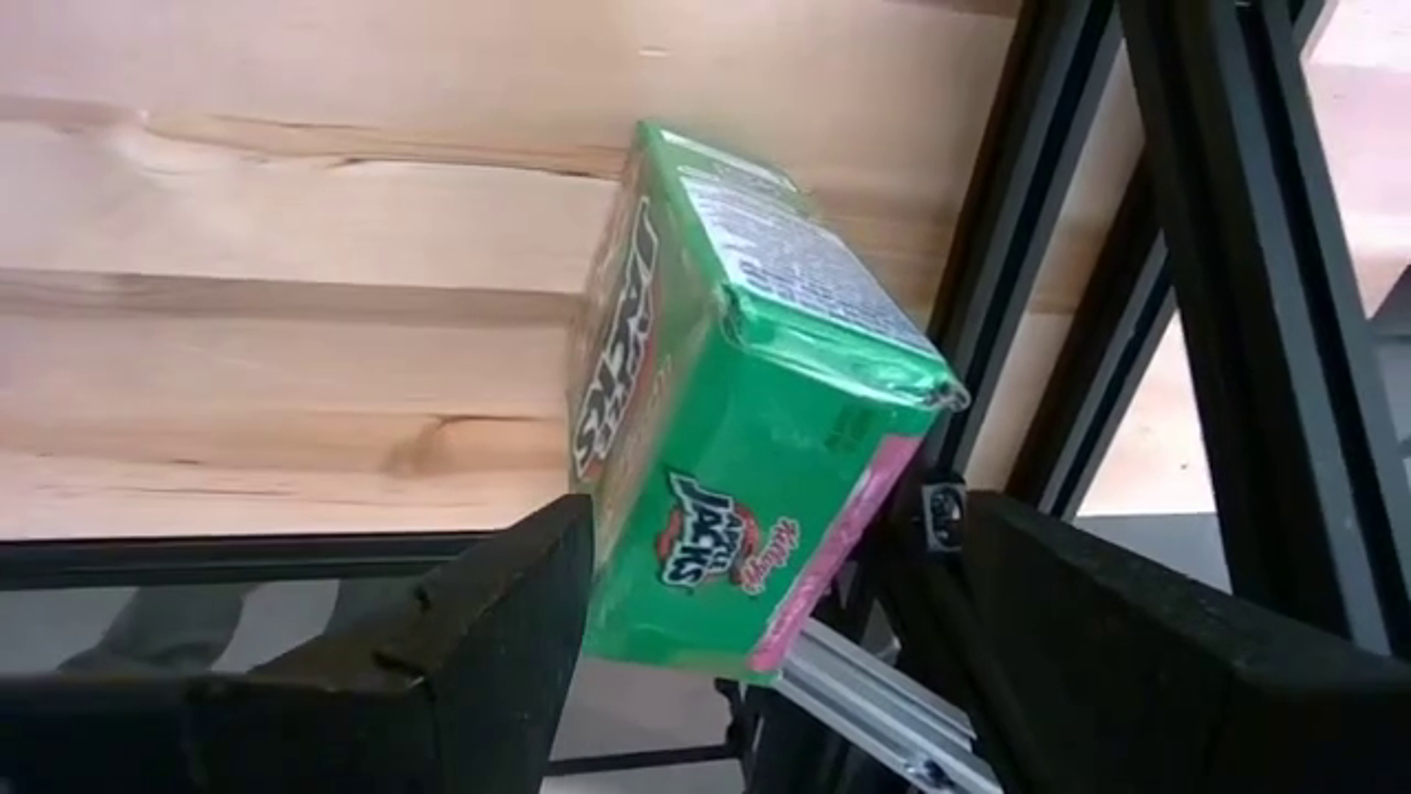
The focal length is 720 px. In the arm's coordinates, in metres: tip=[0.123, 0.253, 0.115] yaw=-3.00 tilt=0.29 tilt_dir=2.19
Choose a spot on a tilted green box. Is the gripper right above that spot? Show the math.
Tilted green box: at (739, 420)
Going straight down, the gripper lands at: (775, 474)
Gap right in the image ~ -0.007 m
Gap up in the image ~ 0.011 m
Image right, in the arm's axes = (cos(yaw), sin(yaw)) = (cos(-3.00), sin(-3.00)) = (-0.990, -0.141)
Image up, in the arm's axes = (-sin(yaw), cos(yaw)) = (0.141, -0.990)
Move = gap right * image right + gap up * image up = -0.007 * (-0.990, -0.141) + 0.011 * (0.141, -0.990) = (0.008, -0.010) m
Target = tip + move = (0.123, 0.253) + (0.008, -0.010) = (0.131, 0.243) m
Distance to move = sqrt(0.008**2 + (-0.010)**2) = 0.013 m
Lined up (within 0.02 m)? 0.013 < 0.02, so yes
